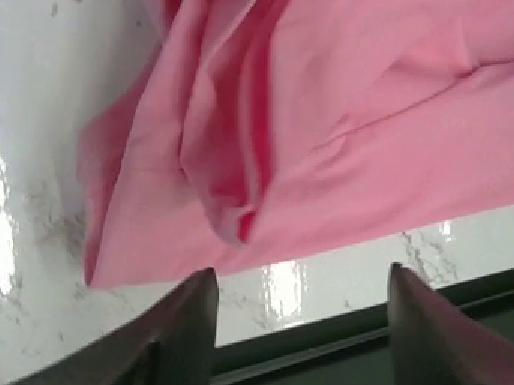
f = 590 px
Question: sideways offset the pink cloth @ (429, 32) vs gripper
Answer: Right: 67mm.

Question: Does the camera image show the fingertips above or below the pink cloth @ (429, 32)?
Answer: Below.

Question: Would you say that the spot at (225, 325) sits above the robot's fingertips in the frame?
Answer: No.

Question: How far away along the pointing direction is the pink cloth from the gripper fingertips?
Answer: Approximately 188mm.

